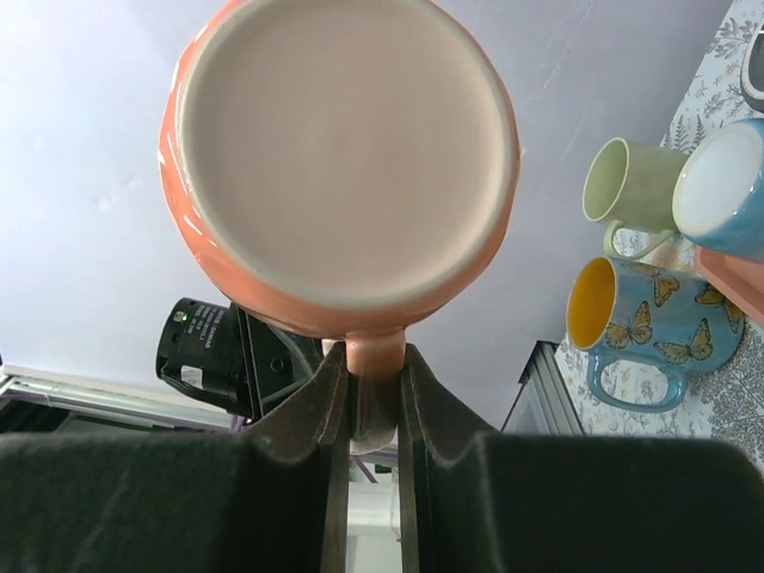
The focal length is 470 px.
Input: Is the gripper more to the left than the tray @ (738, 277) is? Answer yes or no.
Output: yes
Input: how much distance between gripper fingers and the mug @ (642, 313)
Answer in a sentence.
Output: From the fingertips, the distance to the mug @ (642, 313) comes to 0.304 m.
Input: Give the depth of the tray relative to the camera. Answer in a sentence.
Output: From the viewpoint of this photo, the tray is 0.372 m away.
